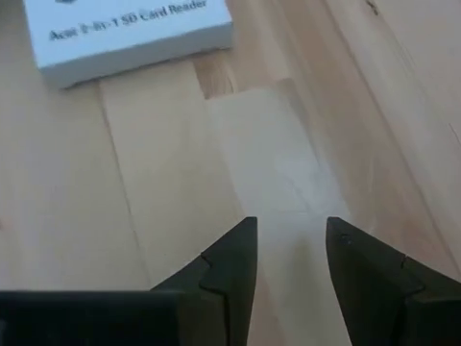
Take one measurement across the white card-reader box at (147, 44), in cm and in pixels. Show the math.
True size ~ 8.5 cm
Endpoints: (31, 44), (231, 44)
Size in the image = 231 - 31 = 200 px
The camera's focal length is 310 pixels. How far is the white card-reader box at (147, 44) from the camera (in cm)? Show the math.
Depth = focal length * true size / size in the image = 310 * 8.5 / 200 = 13.2 cm
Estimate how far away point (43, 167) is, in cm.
13.0
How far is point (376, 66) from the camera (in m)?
0.157
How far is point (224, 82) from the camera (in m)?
0.148
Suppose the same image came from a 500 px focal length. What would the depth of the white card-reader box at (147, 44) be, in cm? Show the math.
Depth = focal length * true size / size in the image = 500 * 8.5 / 200 = 21.2 cm
